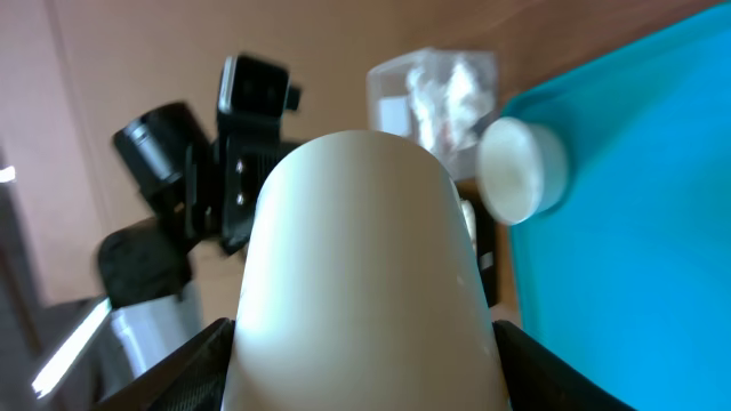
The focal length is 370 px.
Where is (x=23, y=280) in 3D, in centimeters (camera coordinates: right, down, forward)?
(-237.3, 53.8, 257.5)

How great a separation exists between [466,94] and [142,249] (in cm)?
43.6

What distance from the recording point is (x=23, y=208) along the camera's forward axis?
2.469ft

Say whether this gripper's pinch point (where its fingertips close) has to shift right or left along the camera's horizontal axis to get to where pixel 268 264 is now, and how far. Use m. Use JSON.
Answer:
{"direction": "left", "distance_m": 0.021}

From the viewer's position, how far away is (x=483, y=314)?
0.083 m

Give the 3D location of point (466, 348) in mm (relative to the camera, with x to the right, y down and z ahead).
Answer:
(20, 29, 73)

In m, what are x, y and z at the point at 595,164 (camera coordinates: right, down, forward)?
(0.224, -0.037, 0.355)

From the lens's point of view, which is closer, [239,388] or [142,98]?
[239,388]

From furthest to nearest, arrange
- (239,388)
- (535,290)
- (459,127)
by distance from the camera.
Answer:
(459,127) → (535,290) → (239,388)

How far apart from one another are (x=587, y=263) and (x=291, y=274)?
396mm

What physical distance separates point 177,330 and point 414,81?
0.478 m

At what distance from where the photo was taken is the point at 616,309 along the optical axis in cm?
35.6

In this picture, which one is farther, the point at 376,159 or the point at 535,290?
the point at 535,290

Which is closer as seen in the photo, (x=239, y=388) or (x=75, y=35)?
(x=239, y=388)

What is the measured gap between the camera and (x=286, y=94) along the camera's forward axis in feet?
0.905

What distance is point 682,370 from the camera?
30.2 cm

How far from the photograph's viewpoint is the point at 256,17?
0.757m

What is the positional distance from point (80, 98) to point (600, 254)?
0.903 m

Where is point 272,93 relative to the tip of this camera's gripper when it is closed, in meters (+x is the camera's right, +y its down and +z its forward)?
(-0.065, -0.115, 0.174)

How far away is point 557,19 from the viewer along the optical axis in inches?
14.78

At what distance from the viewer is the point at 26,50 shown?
0.686 metres

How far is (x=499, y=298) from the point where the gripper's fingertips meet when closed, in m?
0.529

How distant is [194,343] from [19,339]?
3672 mm

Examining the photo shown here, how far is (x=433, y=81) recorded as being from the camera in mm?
552

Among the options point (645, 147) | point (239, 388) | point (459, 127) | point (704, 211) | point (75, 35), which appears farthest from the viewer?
point (75, 35)

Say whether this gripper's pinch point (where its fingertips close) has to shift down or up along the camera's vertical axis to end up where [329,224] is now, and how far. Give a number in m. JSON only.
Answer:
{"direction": "up", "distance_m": 0.030}
